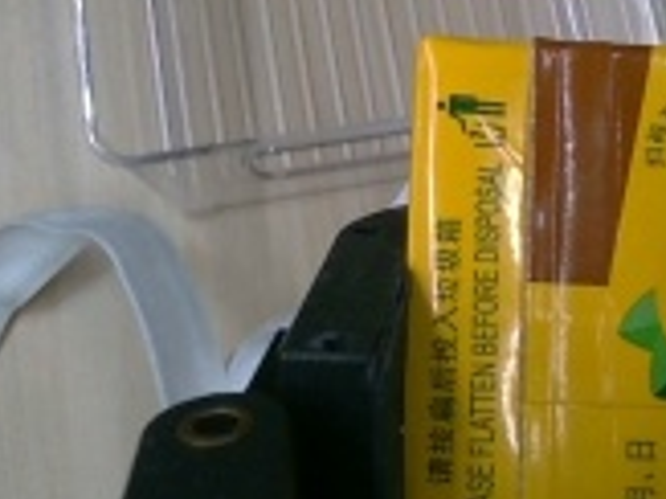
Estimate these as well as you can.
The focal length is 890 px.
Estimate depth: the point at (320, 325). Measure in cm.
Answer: 6.8
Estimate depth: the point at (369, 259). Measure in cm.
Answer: 7.8
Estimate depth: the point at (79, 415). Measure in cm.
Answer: 30.4
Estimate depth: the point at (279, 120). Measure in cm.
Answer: 31.5
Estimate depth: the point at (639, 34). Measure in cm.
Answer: 31.2
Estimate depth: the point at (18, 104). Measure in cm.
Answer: 32.1
